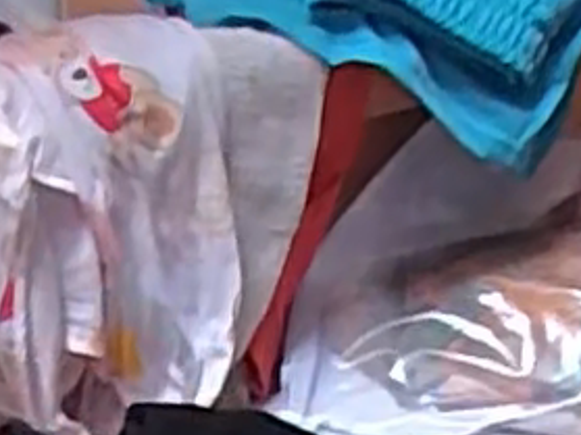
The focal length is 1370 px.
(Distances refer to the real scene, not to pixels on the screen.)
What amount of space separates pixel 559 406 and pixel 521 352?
43mm

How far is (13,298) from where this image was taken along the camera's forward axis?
2.327 ft

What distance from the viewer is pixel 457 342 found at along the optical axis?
86.5 centimetres

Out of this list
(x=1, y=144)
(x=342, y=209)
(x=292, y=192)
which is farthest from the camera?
(x=342, y=209)

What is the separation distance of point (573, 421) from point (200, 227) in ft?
0.862

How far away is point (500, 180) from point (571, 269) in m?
0.075

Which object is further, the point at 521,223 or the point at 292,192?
the point at 521,223

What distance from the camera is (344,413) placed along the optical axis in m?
0.858

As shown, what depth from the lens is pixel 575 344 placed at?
0.840 metres

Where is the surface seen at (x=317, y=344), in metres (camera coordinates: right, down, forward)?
(0.018, 0.082, 0.886)

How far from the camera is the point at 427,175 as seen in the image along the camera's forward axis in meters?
0.882

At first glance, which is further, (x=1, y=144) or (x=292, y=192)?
(x=292, y=192)

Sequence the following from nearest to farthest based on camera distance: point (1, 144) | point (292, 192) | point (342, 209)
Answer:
point (1, 144)
point (292, 192)
point (342, 209)

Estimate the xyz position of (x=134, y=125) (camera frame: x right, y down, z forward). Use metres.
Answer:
(-0.081, -0.048, 0.725)

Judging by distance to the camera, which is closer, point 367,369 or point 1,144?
point 1,144

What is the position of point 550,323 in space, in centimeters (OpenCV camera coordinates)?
(16.4, 6.7, 85.2)

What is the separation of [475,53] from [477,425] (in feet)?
0.758

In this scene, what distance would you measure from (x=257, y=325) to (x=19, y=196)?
0.189m

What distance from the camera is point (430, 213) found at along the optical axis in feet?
2.932

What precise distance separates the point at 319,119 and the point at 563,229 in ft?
0.680

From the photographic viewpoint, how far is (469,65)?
31.55 inches

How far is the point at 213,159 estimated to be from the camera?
2.483ft

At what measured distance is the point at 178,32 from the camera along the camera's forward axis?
2.557 ft
